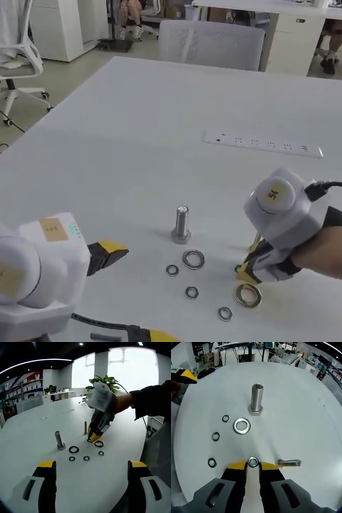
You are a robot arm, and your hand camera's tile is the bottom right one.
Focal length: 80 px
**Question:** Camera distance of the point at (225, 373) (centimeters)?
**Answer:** Approximately 26.2 cm

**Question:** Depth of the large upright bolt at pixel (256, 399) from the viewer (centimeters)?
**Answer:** Approximately 12.8 cm

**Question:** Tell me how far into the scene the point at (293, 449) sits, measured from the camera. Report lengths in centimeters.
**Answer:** Approximately 13.7 cm

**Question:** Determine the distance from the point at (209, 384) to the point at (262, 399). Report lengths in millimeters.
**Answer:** Approximately 219 mm

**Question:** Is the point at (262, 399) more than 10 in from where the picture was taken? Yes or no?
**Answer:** No

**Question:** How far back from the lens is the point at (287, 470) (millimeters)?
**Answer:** Approximately 118 mm

